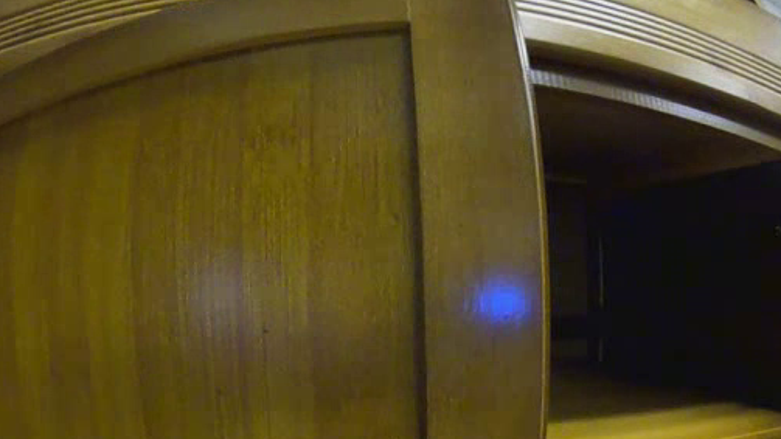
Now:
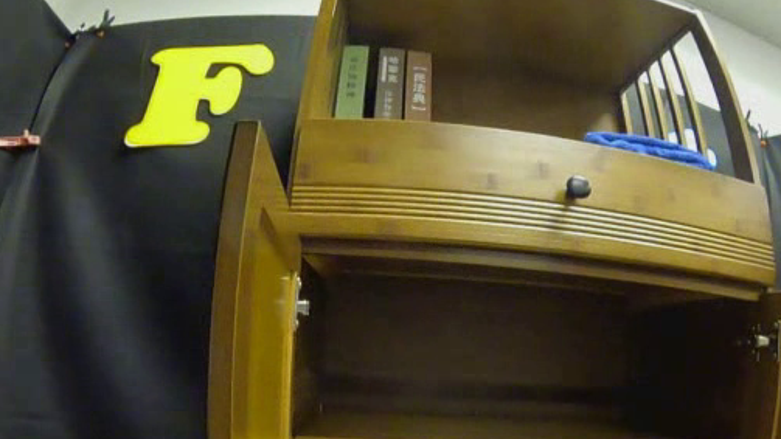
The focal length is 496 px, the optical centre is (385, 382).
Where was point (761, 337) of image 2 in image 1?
out of view
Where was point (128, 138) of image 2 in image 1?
out of view
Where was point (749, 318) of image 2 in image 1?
out of view
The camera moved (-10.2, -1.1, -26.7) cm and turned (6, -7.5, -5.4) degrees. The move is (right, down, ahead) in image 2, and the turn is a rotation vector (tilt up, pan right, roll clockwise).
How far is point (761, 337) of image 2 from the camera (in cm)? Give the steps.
In image 1: out of view, so can't triangulate
Depth by eye ~ 44.3 cm
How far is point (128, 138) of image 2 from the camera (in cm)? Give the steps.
In image 1: out of view, so can't triangulate
Depth by eye ~ 78.4 cm
